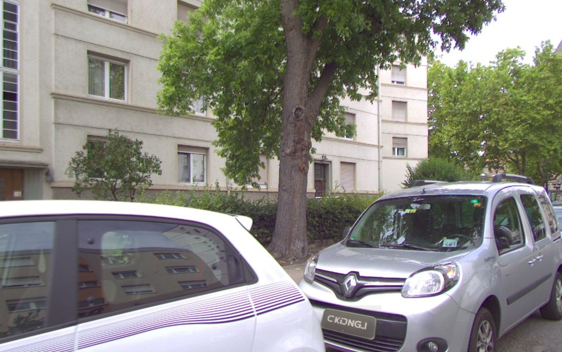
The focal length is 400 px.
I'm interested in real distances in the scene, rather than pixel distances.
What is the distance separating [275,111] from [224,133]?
1625 mm

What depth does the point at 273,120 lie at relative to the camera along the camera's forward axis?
11535 mm

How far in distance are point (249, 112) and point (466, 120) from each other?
37.4m

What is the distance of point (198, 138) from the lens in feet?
56.8

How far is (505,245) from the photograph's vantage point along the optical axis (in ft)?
13.1

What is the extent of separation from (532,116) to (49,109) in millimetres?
43685

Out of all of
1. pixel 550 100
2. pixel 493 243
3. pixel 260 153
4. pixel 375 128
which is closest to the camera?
pixel 493 243

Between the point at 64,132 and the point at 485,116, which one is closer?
the point at 64,132

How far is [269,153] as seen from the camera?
1271cm

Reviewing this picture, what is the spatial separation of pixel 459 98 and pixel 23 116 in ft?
141

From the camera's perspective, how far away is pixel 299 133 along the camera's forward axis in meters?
9.20

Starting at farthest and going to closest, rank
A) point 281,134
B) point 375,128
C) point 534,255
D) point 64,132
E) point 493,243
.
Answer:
point 375,128, point 64,132, point 281,134, point 534,255, point 493,243

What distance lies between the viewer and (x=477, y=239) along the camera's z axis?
3.75 metres

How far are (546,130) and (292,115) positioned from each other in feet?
139

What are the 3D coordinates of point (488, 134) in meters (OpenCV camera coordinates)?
(20.37, -3.88, 41.07)

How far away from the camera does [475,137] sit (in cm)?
4623

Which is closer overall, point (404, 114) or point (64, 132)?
point (64, 132)

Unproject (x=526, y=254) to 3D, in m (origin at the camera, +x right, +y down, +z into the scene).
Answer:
(2.55, 0.79, 4.30)

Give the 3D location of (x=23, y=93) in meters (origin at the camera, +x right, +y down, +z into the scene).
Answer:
(-8.69, -2.68, 13.04)

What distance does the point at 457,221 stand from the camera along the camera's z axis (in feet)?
20.3

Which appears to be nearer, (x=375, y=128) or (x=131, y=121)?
(x=131, y=121)

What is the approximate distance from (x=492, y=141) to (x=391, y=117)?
42.8 ft

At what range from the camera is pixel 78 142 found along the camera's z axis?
45.5 ft
